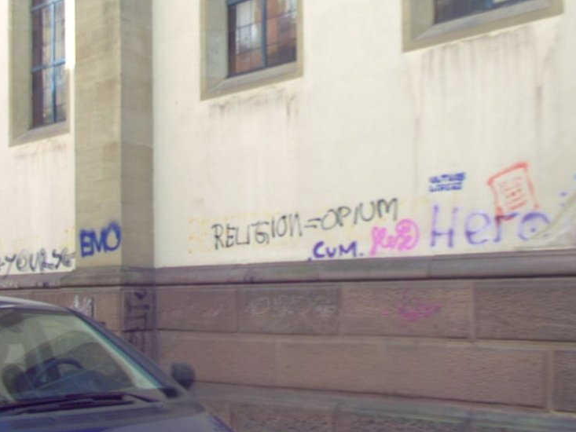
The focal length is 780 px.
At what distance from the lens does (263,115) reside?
792 centimetres

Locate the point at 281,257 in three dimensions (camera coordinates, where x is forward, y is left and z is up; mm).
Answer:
(7647, 72, -392)

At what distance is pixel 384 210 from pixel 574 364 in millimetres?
2018

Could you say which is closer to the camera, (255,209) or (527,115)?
(527,115)

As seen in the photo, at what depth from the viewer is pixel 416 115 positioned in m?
6.88

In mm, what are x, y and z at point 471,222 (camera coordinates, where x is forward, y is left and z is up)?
(6528, -1463, -64)

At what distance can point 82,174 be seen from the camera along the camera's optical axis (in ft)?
28.8

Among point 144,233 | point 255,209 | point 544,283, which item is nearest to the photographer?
point 544,283

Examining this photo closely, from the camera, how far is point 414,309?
659 cm

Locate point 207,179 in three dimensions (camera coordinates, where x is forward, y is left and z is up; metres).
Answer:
(8.31, 0.86, 0.37)

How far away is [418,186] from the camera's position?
6.86 meters

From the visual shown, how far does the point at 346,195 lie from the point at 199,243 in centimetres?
183

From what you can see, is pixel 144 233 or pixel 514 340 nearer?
pixel 514 340

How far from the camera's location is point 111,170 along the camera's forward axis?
849 cm

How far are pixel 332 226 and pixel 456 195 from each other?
46.9 inches

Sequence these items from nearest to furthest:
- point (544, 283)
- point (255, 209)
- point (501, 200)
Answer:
point (544, 283), point (501, 200), point (255, 209)

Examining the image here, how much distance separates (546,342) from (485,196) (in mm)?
1222

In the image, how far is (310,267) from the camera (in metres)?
7.38

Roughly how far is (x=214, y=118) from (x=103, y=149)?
52.6 inches

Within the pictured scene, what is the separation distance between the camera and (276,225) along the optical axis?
304 inches

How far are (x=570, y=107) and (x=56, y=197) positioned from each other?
6.26 m

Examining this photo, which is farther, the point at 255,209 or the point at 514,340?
the point at 255,209

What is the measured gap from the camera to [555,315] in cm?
595
